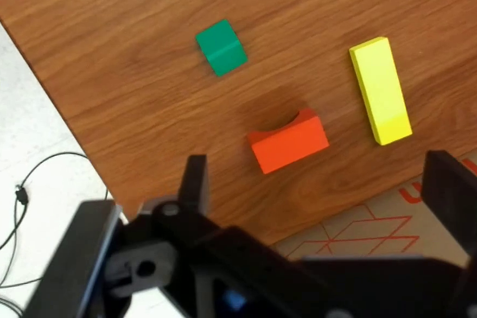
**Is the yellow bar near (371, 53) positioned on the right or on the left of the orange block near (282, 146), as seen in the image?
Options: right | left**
right

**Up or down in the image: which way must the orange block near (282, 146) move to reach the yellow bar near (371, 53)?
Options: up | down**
up

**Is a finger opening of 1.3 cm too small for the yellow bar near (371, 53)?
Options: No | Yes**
Yes

